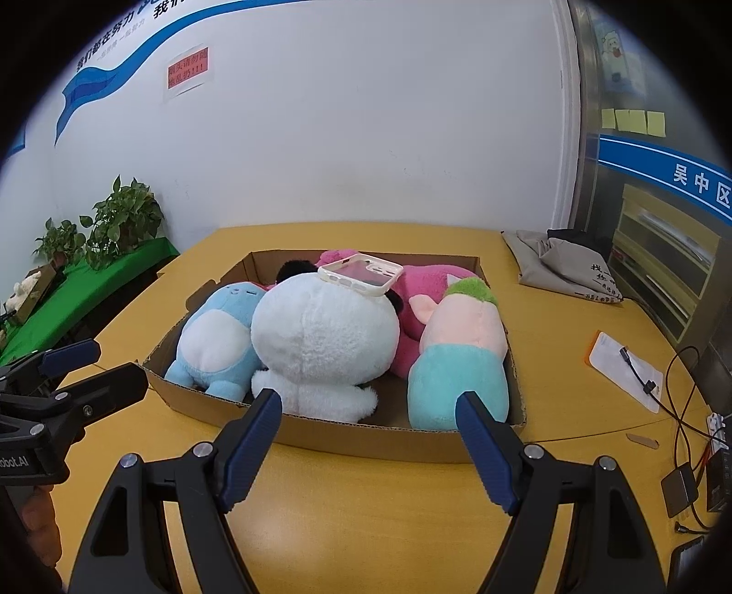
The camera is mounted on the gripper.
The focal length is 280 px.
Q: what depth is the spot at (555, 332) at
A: 445 millimeters
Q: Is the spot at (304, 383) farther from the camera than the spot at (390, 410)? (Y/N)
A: N
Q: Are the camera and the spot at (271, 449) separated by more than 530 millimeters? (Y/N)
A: N
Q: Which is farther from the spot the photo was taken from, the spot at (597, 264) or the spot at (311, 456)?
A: The spot at (597, 264)
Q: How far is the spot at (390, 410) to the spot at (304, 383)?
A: 120 millimeters
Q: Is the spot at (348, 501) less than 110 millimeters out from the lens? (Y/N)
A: N
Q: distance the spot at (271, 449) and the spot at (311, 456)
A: 49 millimeters
